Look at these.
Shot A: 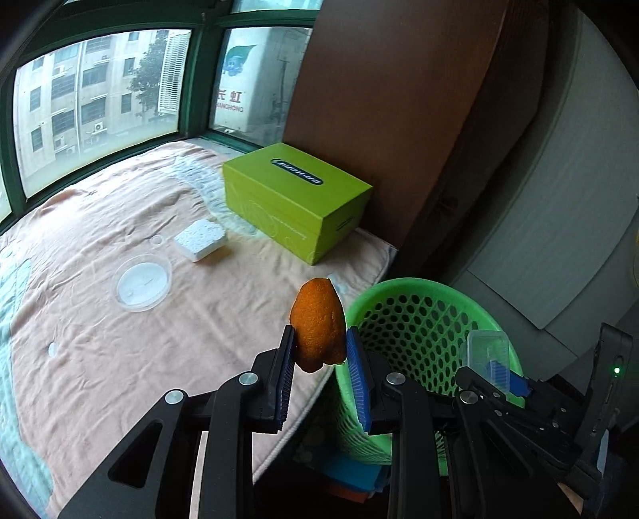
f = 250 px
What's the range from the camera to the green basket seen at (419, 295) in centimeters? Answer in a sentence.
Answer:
It's about 34.0 cm away.
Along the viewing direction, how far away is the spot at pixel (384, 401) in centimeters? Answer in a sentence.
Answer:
It's about 7.1 cm away.
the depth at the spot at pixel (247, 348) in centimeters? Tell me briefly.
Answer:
Somewhere near 24.4 cm.
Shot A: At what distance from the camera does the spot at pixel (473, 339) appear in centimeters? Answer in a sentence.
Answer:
It's about 18.6 cm away.
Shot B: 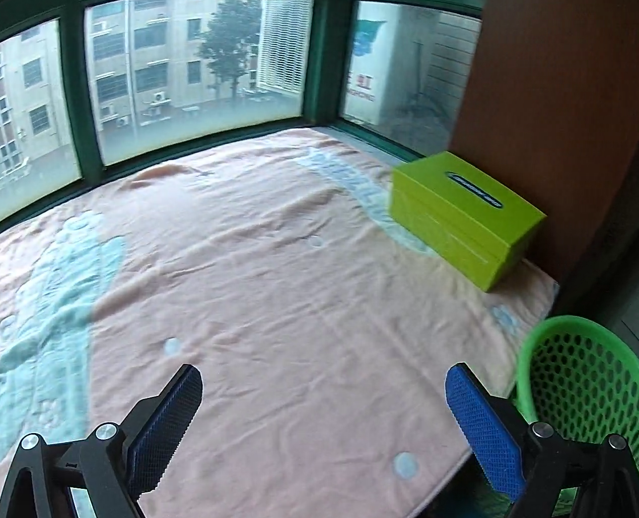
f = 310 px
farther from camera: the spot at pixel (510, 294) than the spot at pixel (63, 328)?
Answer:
Yes.
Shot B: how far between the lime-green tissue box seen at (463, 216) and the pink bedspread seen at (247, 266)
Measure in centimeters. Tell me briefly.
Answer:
Just about 28.2 cm.
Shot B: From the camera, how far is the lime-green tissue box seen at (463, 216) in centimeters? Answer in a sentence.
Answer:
It's 36.3 cm away.
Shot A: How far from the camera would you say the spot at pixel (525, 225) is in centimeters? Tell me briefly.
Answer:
Estimated at 44.7 cm.
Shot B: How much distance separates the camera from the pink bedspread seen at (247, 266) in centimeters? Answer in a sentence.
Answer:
I'd estimate 38.0 cm.
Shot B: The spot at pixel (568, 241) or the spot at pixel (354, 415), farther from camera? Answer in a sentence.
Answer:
My answer is the spot at pixel (568, 241).
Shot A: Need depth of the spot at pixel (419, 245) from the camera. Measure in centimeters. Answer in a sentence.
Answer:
I'd estimate 74.7 cm.
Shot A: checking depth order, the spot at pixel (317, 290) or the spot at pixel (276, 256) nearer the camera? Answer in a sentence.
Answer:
The spot at pixel (317, 290) is nearer.
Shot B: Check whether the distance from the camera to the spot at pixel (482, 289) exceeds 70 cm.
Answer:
No.
